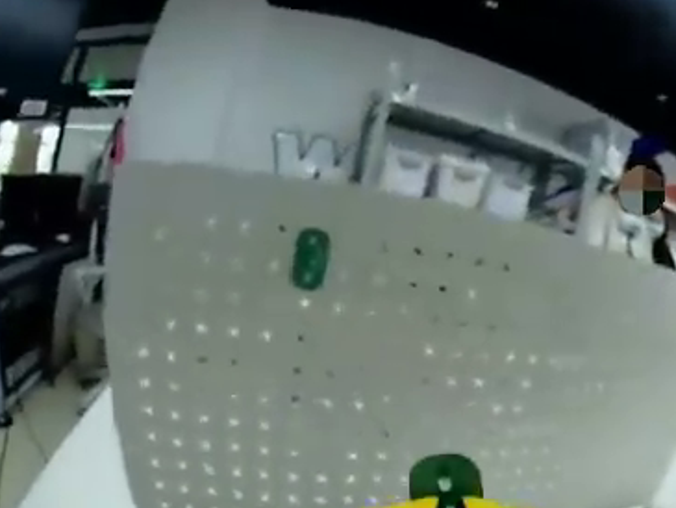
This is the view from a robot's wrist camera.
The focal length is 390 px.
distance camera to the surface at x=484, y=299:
30 centimetres.
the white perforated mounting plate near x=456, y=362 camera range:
31 centimetres.
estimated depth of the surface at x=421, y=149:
267 centimetres.
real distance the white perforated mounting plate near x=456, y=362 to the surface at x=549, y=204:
305 centimetres.
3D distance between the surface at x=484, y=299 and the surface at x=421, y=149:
254 centimetres.
